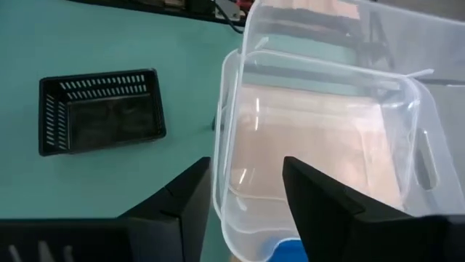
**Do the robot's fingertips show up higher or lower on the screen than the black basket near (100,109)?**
lower

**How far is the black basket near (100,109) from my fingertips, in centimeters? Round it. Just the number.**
35

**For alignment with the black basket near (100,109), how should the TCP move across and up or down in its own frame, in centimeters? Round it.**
left 22 / down 4

